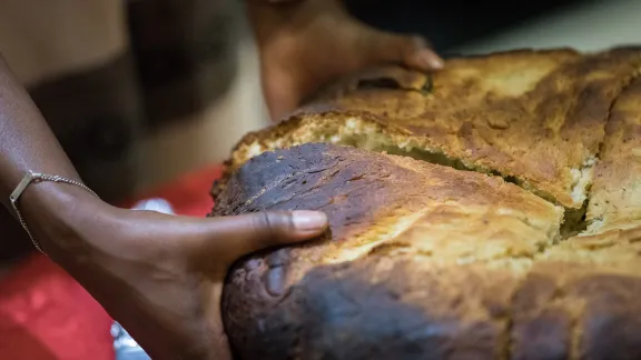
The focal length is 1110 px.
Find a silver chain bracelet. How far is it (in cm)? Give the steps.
Location: (36, 180)
Edge pixels: (18, 219), (57, 176)
Span in the image = √((57 − 18)² + (219 − 176)²) = 58 px
True span ≈ 2.9 cm
Depth = focal length × true span / span in the image = 1110 × 2.9 / 58 = 55.5 cm
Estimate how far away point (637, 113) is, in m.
0.605
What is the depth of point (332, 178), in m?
0.557
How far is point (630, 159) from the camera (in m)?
0.576
